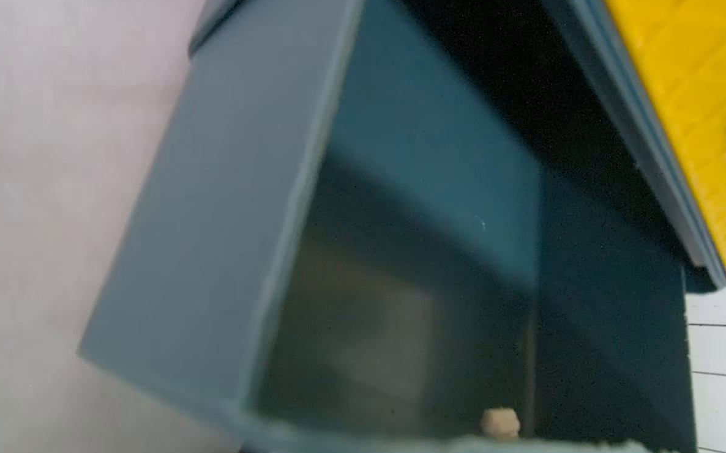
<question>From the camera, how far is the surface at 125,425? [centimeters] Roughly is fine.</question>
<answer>~8 centimeters.</answer>
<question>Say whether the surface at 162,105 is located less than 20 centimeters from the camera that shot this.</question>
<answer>Yep.</answer>
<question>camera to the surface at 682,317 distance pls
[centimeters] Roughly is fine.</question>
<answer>~17 centimeters.</answer>
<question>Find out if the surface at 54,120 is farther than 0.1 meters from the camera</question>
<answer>Nope.</answer>
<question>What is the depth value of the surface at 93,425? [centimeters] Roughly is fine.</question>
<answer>~7 centimeters.</answer>
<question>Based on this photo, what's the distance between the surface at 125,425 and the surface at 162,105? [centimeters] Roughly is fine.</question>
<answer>~6 centimeters.</answer>
